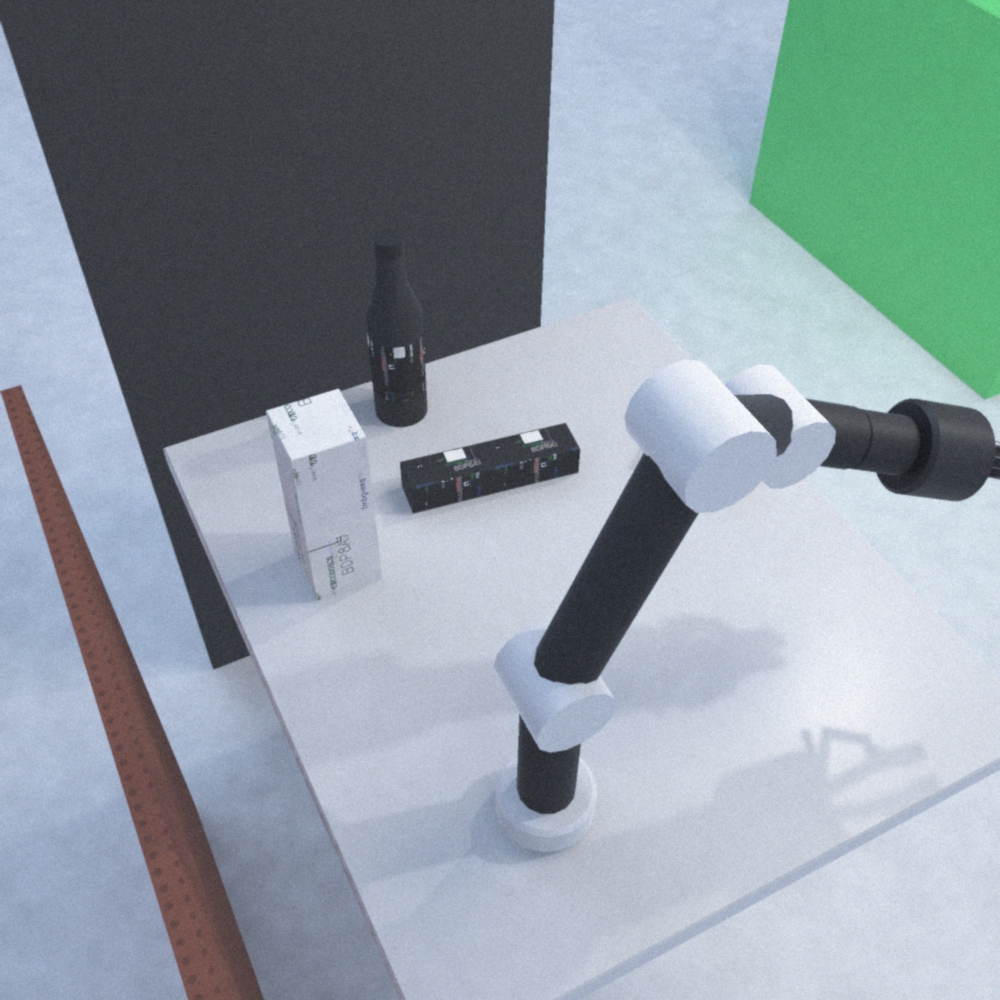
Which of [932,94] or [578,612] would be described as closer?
[578,612]

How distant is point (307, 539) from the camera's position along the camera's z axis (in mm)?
1006

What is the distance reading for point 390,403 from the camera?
121.6cm

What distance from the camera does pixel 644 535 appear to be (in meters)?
0.680

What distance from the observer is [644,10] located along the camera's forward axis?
12.198ft

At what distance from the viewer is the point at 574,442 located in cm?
117.3

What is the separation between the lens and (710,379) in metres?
0.655

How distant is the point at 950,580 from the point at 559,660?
153.9cm

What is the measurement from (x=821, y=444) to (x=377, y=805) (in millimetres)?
468

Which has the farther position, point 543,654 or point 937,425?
point 937,425

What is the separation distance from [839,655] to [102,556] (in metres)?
1.503

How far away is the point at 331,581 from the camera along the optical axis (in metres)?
1.062

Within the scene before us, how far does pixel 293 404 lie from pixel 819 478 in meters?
1.513

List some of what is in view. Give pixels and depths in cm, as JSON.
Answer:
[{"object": "box", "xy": [327, 492], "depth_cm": 97.6}]

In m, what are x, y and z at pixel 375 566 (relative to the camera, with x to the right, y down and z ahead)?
(-0.122, 0.065, 1.077)

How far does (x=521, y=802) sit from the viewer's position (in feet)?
2.933

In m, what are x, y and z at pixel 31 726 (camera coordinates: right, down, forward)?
(-0.782, 0.378, 1.839)

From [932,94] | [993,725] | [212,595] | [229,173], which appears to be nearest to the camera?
[993,725]
